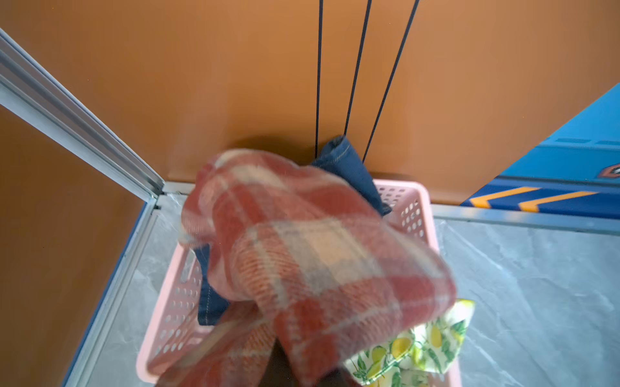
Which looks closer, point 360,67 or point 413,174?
point 360,67

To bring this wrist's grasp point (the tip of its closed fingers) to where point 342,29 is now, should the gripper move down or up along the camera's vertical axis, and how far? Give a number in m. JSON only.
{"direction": "up", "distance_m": 0.179}

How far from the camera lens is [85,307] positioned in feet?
1.12

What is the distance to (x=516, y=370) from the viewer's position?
28.4cm

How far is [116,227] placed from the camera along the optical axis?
1.290 feet

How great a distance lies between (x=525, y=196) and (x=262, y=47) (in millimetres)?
463

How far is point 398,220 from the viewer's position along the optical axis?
1.176 ft

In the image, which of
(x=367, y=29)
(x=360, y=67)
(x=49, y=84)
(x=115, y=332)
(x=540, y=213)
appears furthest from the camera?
(x=540, y=213)

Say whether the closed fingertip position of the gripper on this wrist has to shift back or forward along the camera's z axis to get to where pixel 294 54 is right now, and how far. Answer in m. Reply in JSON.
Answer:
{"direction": "forward", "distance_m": 0.113}

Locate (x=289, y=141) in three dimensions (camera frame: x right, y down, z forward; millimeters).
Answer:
(-18, -65, 312)

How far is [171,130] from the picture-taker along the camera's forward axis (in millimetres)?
320

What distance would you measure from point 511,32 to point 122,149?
50.9 centimetres

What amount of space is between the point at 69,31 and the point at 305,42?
233 millimetres

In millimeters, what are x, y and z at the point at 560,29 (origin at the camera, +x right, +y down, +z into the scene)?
(202, -117, 170)

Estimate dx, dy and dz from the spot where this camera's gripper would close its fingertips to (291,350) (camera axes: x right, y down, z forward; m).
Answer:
(-0.002, -0.005, -0.029)

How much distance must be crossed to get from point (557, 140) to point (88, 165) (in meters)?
0.65

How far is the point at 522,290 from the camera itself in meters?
0.33

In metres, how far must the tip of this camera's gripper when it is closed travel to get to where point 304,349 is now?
0.03

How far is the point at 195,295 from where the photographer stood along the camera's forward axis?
1.047ft

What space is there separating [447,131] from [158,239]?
468 millimetres

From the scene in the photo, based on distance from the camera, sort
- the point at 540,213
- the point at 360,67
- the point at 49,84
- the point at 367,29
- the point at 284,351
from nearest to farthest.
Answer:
the point at 284,351 → the point at 367,29 → the point at 360,67 → the point at 49,84 → the point at 540,213

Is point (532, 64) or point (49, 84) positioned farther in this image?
point (49, 84)

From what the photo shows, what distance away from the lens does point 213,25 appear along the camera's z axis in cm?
19.4

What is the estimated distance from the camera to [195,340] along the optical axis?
1.022ft

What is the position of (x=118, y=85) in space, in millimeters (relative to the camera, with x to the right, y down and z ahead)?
(-224, -118, 264)

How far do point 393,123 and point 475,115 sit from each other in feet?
0.28

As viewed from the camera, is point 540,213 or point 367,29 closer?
point 367,29
